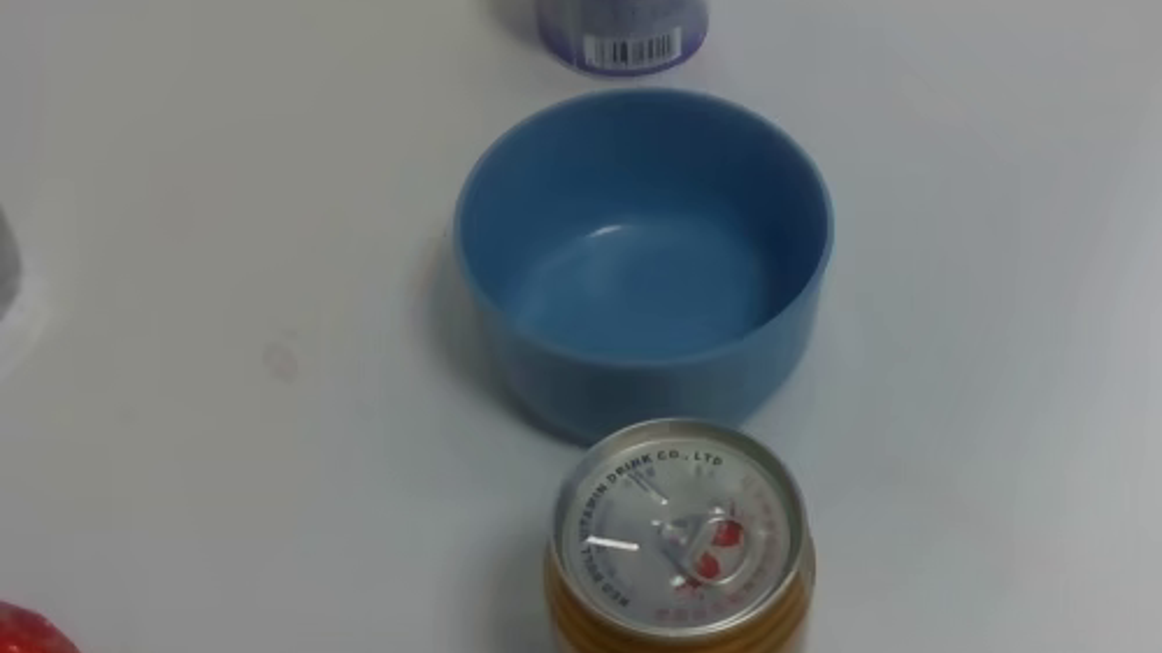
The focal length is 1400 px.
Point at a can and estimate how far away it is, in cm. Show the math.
Position in the image: (682, 642)
Opposite edges: (546, 589), (806, 626)
Span in pixels = √((806 − 546)² + (626 − 589)²) = 263 px
Real span ≈ 6.1 cm
Depth = focal length × real span / span in pixels = 1400 × 6.1 / 263 = 32.5 cm
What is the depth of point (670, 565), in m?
0.318
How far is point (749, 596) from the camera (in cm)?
31.3
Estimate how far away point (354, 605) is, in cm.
40.9
